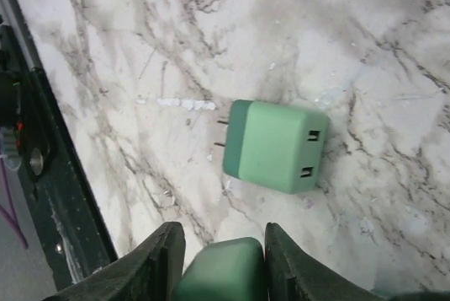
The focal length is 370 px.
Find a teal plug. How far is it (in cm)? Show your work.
Position in the image: (277, 134)
Opposite edges: (226, 138), (321, 156)
Span in pixels = √((321 − 226)² + (156 − 138)²) = 97 px
Actual span ≈ 4.9 cm
Distance = focal length × actual span ÷ span in pixels = 370 × 4.9 ÷ 97 = 18.7 cm
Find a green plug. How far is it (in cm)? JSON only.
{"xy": [219, 291], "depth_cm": 10.4}
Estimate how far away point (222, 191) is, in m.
0.236
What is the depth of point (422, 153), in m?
0.157
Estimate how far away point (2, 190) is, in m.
0.511
